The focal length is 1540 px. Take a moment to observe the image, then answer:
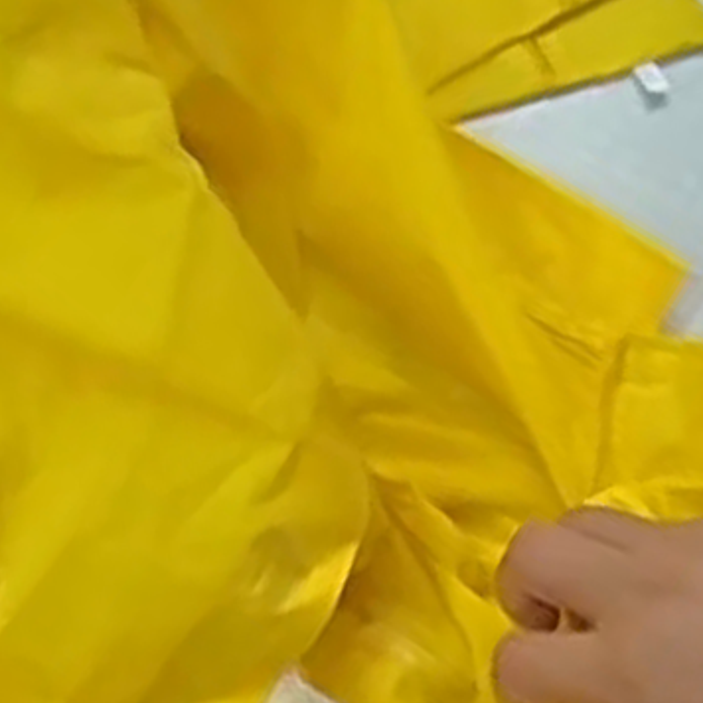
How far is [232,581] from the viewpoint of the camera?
0.449 m

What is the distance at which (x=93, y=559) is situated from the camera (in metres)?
0.448

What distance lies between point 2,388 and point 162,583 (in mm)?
74

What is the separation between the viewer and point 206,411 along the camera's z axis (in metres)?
0.454

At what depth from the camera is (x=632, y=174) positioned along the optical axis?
2.047 ft

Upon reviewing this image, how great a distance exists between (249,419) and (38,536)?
2.77 inches

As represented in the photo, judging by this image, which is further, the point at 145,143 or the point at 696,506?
the point at 696,506

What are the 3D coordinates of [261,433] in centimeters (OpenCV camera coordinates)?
(-2.7, 2.4, 45.7)

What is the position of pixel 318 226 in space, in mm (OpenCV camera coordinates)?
(-12, -48, 587)

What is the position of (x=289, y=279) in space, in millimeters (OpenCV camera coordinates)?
(-24, -28, 593)

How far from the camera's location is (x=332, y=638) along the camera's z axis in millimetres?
509

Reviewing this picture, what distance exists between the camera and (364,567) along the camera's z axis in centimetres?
52.7

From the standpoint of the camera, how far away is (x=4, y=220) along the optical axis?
45.7 centimetres

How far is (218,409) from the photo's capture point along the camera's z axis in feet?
1.493

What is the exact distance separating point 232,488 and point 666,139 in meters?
0.275

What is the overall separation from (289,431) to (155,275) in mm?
61

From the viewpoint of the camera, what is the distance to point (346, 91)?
23.21 inches

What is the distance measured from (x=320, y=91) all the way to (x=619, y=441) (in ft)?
0.583

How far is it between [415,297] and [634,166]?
114 mm
